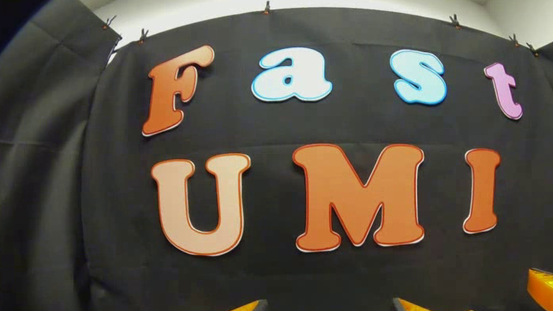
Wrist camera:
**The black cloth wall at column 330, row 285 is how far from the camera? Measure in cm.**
62.4 cm, roughly.

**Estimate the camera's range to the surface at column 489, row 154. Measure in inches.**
26.7 in from the camera.

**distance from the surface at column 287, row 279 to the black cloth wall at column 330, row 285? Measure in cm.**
Estimated: 12.8 cm.

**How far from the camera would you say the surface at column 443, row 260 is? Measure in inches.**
It's roughly 23.8 in from the lens.

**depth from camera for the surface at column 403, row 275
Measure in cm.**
60.7 cm.

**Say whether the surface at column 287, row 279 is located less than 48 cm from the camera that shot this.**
nope

